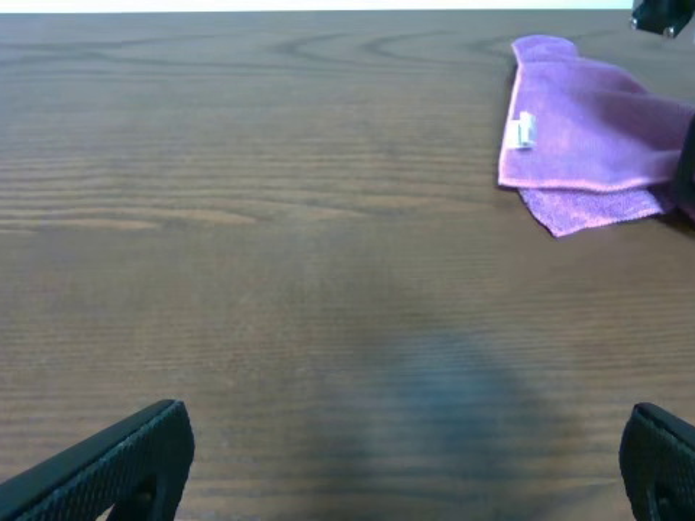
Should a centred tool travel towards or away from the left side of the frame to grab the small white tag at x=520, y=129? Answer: away from
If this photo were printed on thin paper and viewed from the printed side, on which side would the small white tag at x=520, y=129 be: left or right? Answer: right
